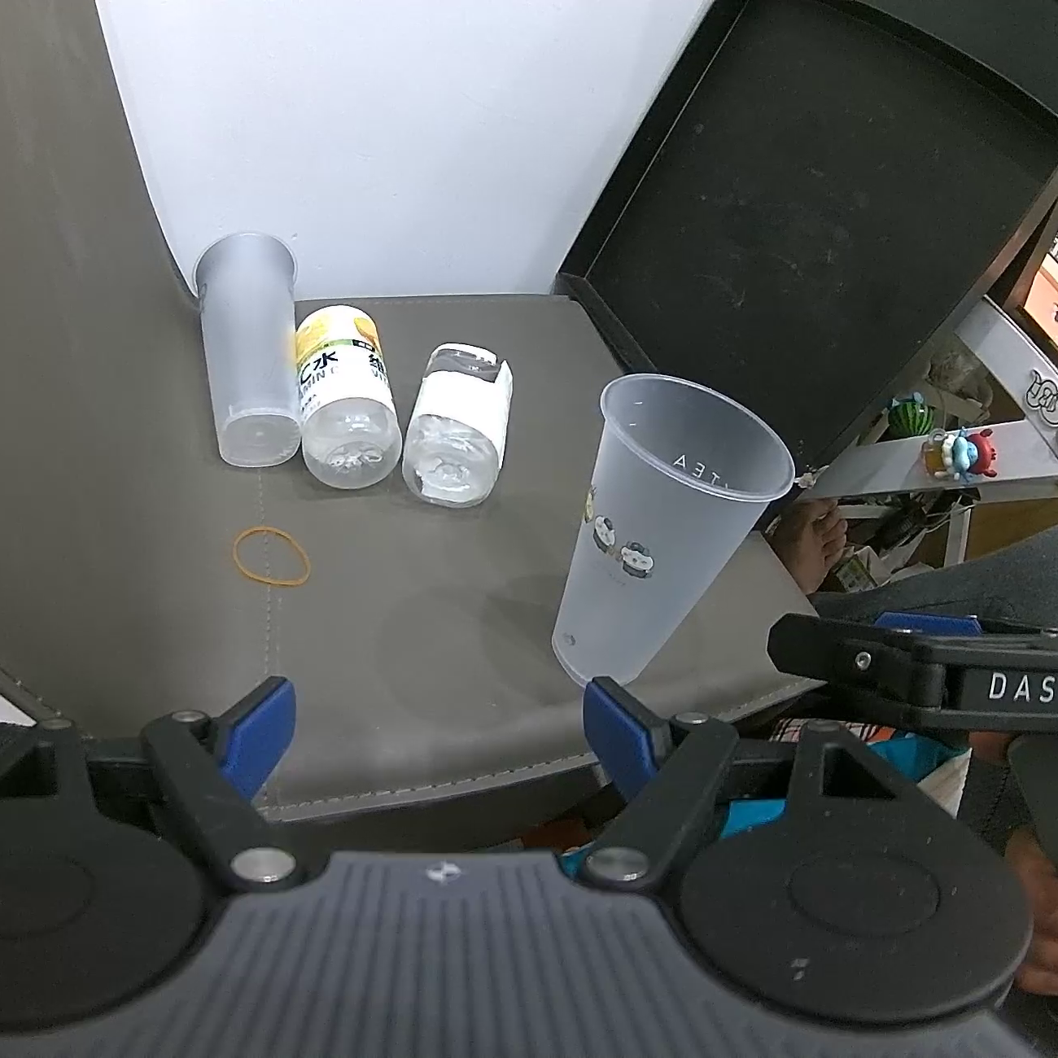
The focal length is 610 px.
From this vantage point, how far off is the frosted plastic cup at (644, 582)?
1) 6cm 2) 12cm 3) 24cm 4) 3cm
Answer: 3
Could you tell me the width of the white-labelled bottle at (346, 402)?
1) 1cm 2) 3cm 3) 5cm 4) 2cm
Answer: 3
Give me the depth of the white-labelled bottle at (346, 402).
1) 70cm 2) 33cm
Answer: 2
I'd like the distance from the camera to the grey leather seat at (6, 449).
1) 10cm 2) 16cm
Answer: 2
Give the 3D distance separating the frosted plastic cup at (644, 582) and the grey leather seat at (6, 449).
1) 15cm 2) 10cm 3) 24cm
Answer: 3
